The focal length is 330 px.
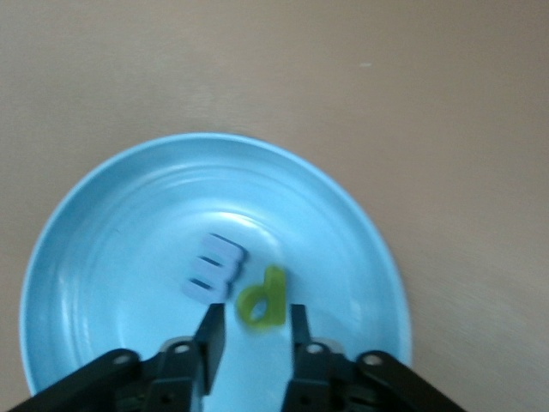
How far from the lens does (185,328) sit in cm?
18.7

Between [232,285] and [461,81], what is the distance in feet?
0.545

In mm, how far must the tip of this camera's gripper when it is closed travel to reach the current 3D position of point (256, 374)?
33

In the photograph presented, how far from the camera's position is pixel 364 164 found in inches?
7.18

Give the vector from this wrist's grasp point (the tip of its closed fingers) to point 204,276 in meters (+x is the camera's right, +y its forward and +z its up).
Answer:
(-0.030, 0.020, 0.025)

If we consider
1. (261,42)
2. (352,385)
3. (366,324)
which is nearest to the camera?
(352,385)

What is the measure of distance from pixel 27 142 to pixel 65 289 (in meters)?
0.095

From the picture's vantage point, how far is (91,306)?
0.191 metres

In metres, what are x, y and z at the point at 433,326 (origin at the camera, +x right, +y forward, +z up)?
(0.085, 0.179, -0.063)

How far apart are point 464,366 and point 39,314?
0.234 meters

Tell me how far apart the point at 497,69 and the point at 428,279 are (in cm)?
11.8

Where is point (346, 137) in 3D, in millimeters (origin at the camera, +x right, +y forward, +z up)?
(38, 183, 40)

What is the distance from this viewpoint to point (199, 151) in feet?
0.574

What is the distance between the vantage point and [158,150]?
0.174 m

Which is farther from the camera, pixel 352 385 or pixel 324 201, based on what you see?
pixel 324 201

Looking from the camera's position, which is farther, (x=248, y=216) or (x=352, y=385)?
(x=248, y=216)

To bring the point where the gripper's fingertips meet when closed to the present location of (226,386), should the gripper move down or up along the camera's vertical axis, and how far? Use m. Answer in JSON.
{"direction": "down", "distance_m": 0.036}

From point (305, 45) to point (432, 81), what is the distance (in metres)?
0.072

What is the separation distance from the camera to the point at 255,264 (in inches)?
7.09

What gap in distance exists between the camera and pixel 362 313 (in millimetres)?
167

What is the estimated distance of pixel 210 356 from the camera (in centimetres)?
12.8

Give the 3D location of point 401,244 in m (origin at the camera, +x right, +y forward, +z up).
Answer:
(0.067, 0.181, -0.019)

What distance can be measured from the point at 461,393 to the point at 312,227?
12.2cm

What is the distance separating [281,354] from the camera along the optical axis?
179 mm

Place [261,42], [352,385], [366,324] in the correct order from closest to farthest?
1. [352,385]
2. [366,324]
3. [261,42]

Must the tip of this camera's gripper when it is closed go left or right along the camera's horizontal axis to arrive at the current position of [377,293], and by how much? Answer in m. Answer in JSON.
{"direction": "right", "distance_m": 0.059}
